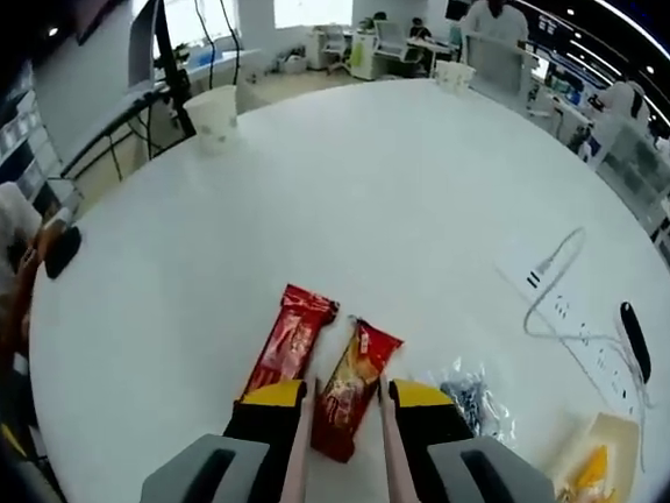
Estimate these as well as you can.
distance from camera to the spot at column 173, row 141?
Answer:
~205.1cm
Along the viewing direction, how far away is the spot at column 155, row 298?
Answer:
~16.9cm
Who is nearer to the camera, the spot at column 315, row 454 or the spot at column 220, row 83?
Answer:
the spot at column 315, row 454
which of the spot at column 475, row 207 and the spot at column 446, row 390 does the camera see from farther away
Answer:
the spot at column 475, row 207
